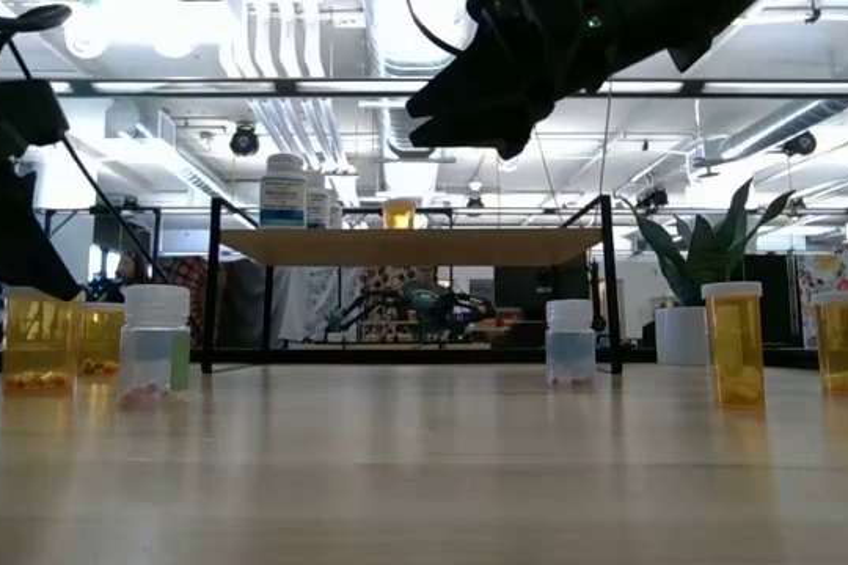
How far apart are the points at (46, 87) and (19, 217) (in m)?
0.09
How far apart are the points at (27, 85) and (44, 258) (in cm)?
10.9
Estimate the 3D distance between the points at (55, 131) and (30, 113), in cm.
3.2
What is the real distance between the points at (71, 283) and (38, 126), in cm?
10.4
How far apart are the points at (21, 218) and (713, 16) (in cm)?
49.3
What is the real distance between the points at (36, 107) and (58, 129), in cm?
2.9
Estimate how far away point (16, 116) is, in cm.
31.4
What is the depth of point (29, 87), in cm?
31.9
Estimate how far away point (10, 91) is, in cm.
31.2
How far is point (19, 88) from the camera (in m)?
0.32
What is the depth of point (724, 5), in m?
0.37
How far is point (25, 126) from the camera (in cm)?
31.8
